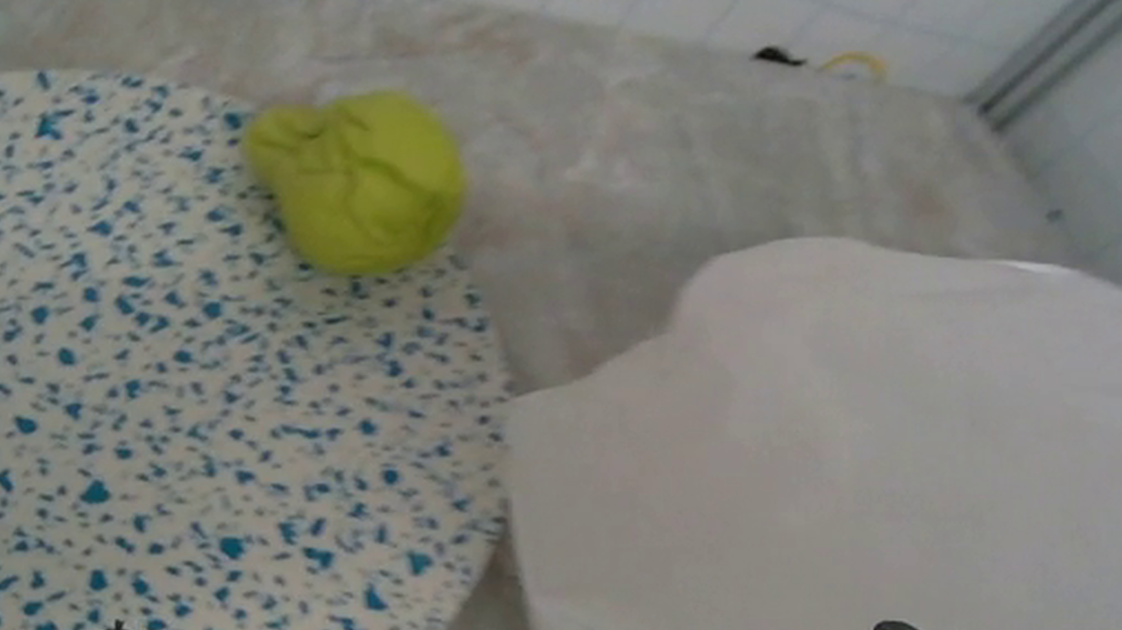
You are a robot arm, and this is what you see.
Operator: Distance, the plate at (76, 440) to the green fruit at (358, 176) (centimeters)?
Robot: It comes to 12.2 centimeters.
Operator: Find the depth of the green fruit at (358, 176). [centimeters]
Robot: Estimated at 29.2 centimeters.
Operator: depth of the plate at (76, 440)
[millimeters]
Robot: Roughly 264 millimeters from the viewpoint.
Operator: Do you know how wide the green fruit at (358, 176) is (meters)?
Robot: I'd estimate 0.069 meters.
